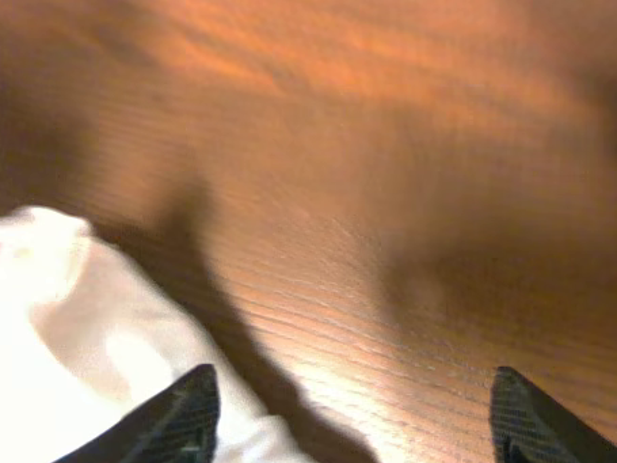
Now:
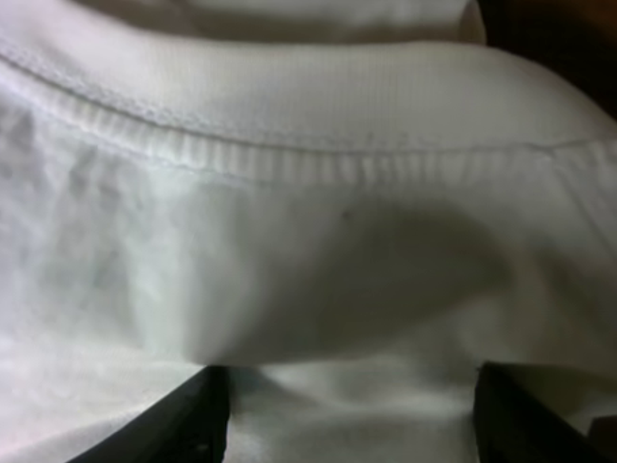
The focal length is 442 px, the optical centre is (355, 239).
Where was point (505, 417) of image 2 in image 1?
on the gripper
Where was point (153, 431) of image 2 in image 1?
on the gripper
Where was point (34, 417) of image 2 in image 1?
out of view
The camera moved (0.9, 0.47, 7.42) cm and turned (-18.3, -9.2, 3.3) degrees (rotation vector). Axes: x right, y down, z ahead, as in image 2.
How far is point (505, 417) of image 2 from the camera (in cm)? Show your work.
In image 1: it moves with the camera, so can't triangulate
Depth ≈ 7.8 cm
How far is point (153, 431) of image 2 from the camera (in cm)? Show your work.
In image 1: it moves with the camera, so can't triangulate
Depth ≈ 6.5 cm
